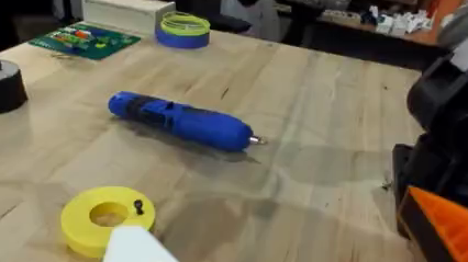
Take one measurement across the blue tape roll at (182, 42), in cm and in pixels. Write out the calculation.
Actual size ≈ 11.2 cm
Opposite edges: (157, 35), (208, 42)
Size in the image = √((208 − 157)² + (42 − 35)²) = 51 px
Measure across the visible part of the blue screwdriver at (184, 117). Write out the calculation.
Actual size ≈ 4.5 cm
Opposite edges: (179, 138), (188, 105)
Size in the image = √((188 − 179)² + (138 − 105)²) = 34 px
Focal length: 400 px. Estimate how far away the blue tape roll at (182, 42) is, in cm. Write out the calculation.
Distance = focal length × actual size / size in the image = 400 × 11.2 / 51 = 87.8 cm
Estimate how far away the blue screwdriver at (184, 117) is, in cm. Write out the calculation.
Distance = focal length × actual size / size in the image = 400 × 4.5 / 34 = 52.9 cm
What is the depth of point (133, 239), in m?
0.144
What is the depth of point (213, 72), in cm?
76.1
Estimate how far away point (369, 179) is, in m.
0.516
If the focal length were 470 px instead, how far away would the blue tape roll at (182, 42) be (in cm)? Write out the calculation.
Distance = focal length × actual size / size in the image = 470 × 11.2 / 51 = 103.2 cm
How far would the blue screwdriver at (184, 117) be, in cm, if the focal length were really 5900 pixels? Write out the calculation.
Distance = focal length × actual size / size in the image = 5900 × 4.5 / 34 = 780.9 cm
